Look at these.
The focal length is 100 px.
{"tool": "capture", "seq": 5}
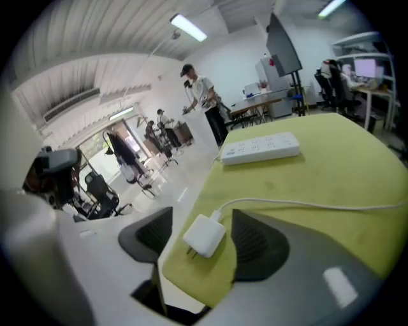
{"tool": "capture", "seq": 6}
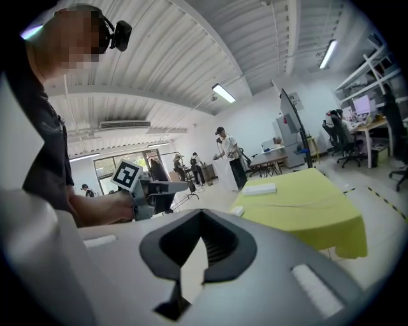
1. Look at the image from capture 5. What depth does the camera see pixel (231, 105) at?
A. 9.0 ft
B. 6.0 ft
A
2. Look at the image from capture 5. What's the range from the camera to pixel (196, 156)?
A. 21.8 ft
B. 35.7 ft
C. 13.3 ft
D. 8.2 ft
D
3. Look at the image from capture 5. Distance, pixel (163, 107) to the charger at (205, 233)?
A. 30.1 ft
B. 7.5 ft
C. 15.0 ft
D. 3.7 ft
C
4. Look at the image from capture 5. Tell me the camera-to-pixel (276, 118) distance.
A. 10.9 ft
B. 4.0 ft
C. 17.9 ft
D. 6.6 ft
D
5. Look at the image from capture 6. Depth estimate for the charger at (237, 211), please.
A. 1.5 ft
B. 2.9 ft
A
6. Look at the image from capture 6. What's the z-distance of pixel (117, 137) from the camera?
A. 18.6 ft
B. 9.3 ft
B
